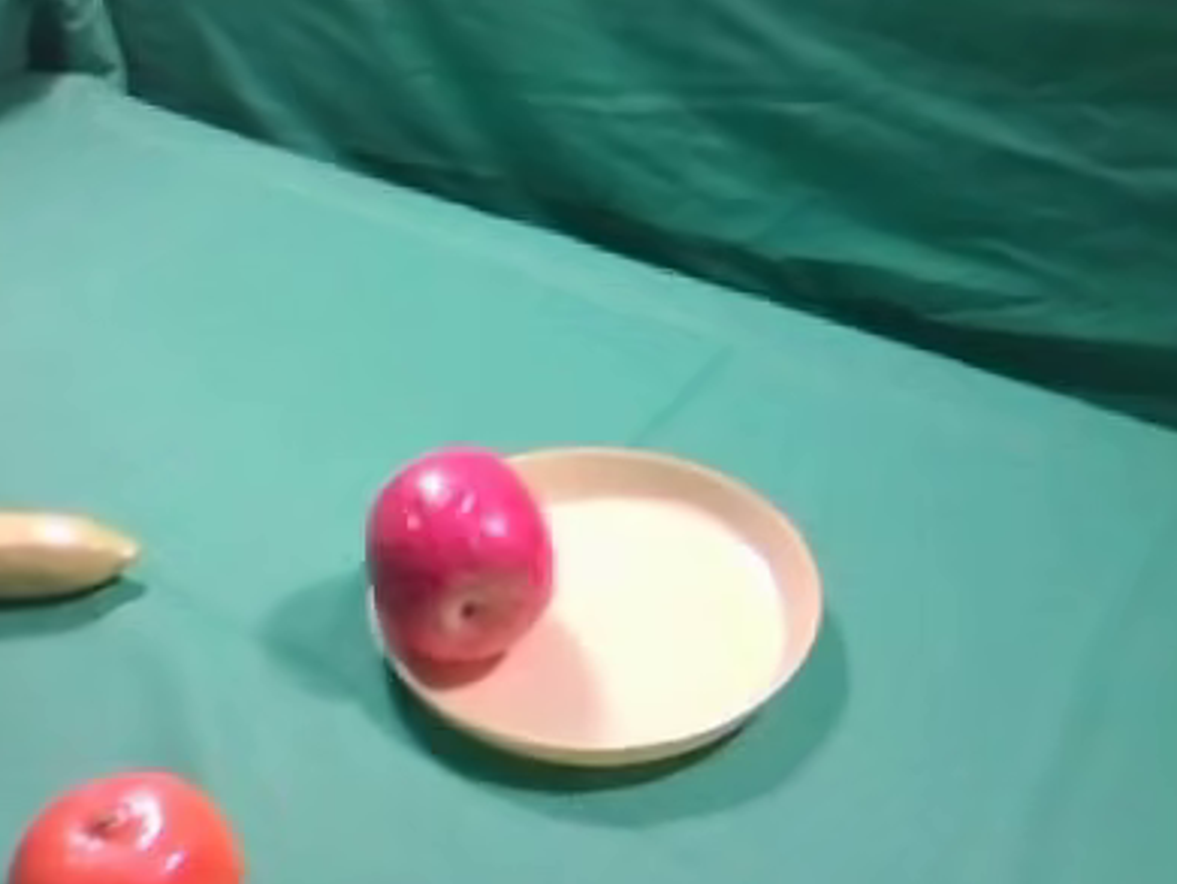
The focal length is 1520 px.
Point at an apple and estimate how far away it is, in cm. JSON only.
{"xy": [454, 535], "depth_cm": 56.8}
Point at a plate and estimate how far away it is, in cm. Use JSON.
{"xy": [683, 616], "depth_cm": 63.6}
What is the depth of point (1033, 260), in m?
0.765
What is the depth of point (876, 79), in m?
0.763
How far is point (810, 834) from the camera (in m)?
0.552
